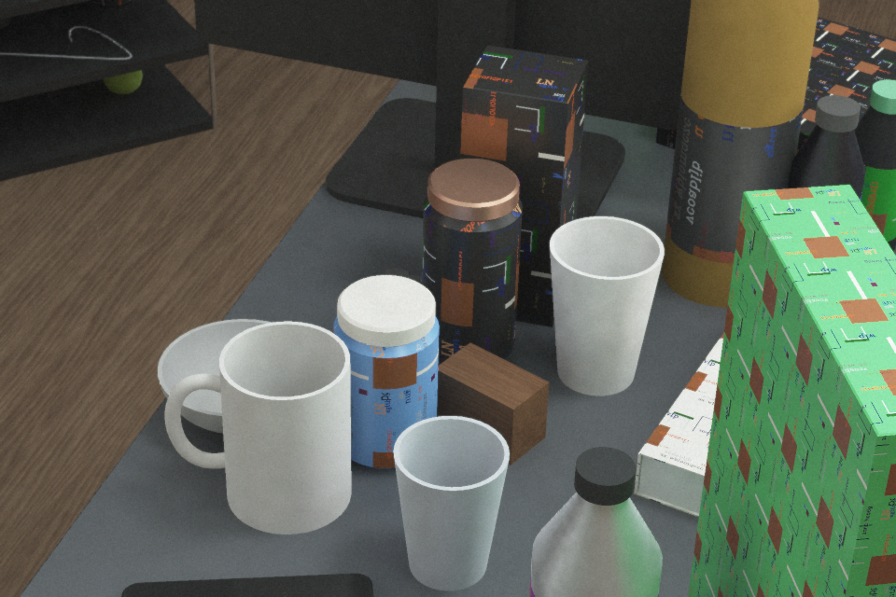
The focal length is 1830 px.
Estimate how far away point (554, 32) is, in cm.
142.4
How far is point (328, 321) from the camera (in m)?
1.35
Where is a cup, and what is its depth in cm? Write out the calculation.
Location: (450, 514)
Edges: (400, 503), (498, 503)
Apparent span = 498 − 400 = 98 px
Physical span ≈ 5.8 cm
Depth = focal length × physical span / apparent span = 1830 × 5.8 / 98 = 108.3 cm
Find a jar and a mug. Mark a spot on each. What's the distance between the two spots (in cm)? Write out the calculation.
Jar: at (472, 254), depth ≈ 123.7 cm
Mug: at (275, 436), depth ≈ 111.1 cm
Offset across the image ≈ 16.6 cm
Depth offset = 123.7 − 111.1 = 12.6 cm
Straight-line distance = √(offset across the image² + depth offset²) = √(16.6² + 12.6²) = 20.8 cm
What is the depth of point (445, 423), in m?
1.11
